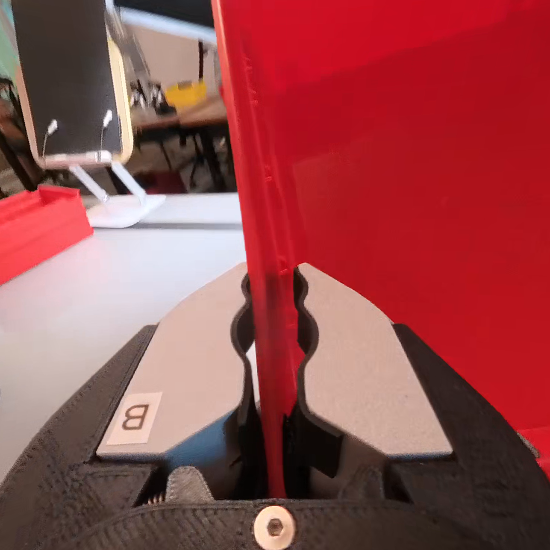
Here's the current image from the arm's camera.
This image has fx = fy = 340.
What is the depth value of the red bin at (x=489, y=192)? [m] Close to 0.206 metres.
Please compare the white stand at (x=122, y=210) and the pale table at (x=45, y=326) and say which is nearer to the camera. The pale table is nearer the lens.
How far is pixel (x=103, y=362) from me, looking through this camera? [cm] About 46.6 centimetres.
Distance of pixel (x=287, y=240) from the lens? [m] Roughly 0.179 metres from the viewpoint.
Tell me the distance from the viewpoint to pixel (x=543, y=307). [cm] Depth: 17.9 centimetres.
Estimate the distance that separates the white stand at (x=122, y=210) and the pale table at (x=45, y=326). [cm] Around 45.6 centimetres, point to point.
